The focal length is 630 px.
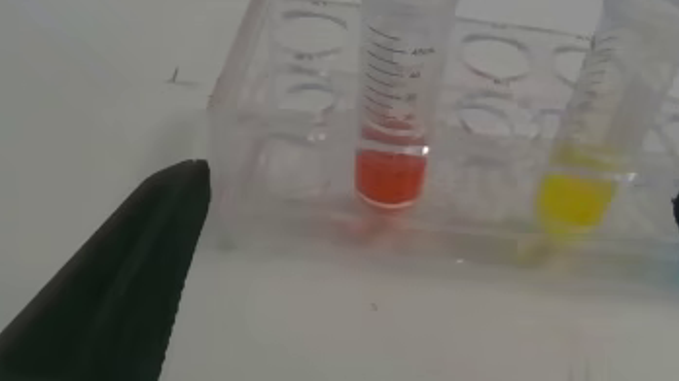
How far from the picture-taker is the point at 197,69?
344mm

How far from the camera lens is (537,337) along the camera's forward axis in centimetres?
24.2

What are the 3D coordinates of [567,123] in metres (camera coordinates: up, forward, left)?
(0.024, 0.225, -0.083)

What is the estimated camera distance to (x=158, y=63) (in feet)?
1.13

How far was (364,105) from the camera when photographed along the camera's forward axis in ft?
0.74

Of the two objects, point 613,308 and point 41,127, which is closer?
point 613,308

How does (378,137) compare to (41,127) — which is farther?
(41,127)

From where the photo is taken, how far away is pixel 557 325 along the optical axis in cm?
24.5

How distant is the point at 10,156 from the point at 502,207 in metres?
0.22

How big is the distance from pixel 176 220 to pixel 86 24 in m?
0.30

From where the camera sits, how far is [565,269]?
263mm

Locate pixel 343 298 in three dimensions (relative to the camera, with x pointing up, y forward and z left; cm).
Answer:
(-4.3, 25.1, -0.2)

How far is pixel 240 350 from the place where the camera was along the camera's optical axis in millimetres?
234

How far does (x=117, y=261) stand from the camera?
97 millimetres

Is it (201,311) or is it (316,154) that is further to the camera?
(316,154)

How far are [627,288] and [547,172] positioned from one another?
0.220ft

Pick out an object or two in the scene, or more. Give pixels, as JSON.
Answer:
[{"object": "rack", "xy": [281, 113]}]

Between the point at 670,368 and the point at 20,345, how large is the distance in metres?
0.23
